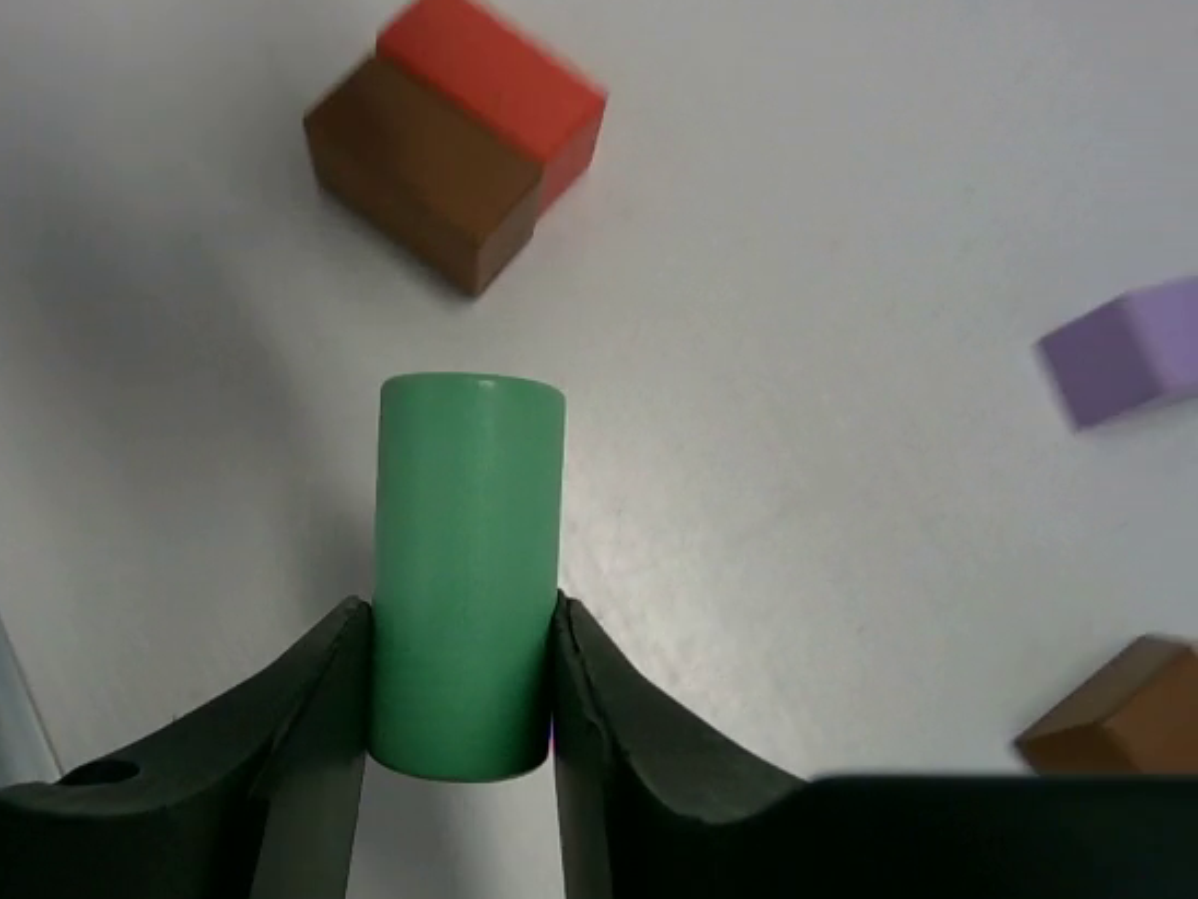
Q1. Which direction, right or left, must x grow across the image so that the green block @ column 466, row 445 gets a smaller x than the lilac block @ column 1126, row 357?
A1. right

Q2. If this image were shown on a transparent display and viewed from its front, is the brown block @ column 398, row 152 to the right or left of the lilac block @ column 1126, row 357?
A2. left

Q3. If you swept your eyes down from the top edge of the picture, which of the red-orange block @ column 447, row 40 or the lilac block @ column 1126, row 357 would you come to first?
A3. the red-orange block

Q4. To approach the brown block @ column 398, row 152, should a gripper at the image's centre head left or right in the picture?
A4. left

